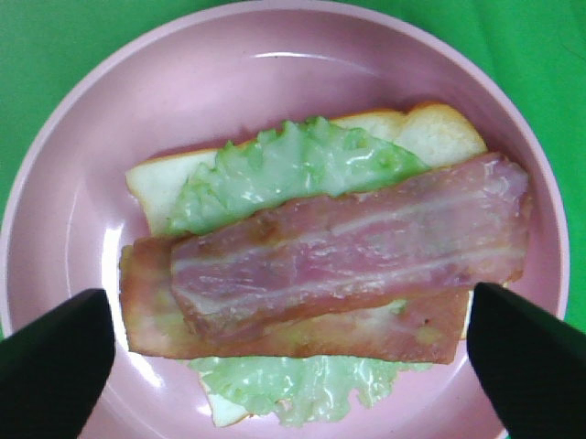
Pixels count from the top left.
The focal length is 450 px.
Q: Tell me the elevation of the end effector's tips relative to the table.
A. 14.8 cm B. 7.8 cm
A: B. 7.8 cm
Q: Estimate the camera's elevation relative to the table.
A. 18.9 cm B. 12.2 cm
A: A. 18.9 cm
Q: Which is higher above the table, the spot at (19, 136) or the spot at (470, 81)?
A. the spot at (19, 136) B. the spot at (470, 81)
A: B. the spot at (470, 81)
